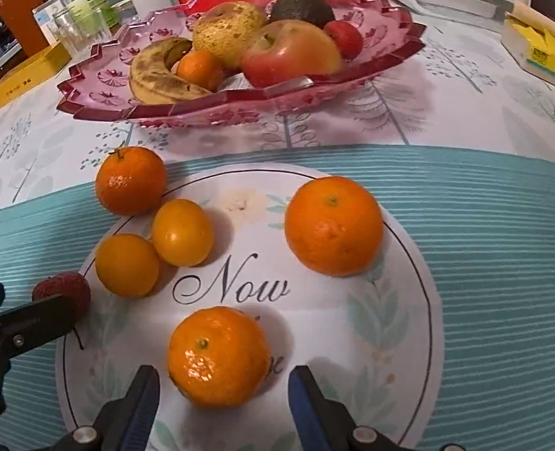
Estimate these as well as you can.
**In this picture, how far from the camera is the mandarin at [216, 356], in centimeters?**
Roughly 10.1 centimeters.

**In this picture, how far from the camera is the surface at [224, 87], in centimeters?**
Roughly 26.3 centimeters.

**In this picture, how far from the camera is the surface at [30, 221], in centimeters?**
Roughly 20.8 centimeters.

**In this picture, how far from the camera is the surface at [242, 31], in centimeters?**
Roughly 23.9 centimeters.

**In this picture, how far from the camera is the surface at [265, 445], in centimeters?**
Roughly 10.9 centimeters.

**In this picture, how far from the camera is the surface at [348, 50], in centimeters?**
Roughly 21.4 centimeters.

